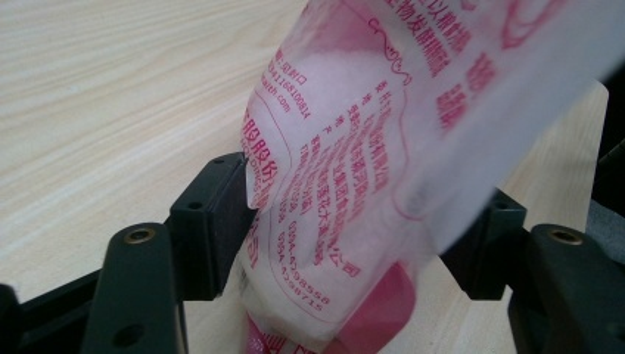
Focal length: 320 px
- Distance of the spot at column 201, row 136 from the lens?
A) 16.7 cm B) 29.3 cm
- A)
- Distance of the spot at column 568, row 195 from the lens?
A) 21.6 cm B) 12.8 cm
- A)
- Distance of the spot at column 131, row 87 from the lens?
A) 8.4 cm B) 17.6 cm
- B)
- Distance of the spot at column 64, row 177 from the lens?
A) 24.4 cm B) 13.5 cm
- B)
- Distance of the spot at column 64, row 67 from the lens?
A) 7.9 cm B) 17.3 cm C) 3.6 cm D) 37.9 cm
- B)
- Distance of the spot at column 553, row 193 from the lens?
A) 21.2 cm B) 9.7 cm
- A)
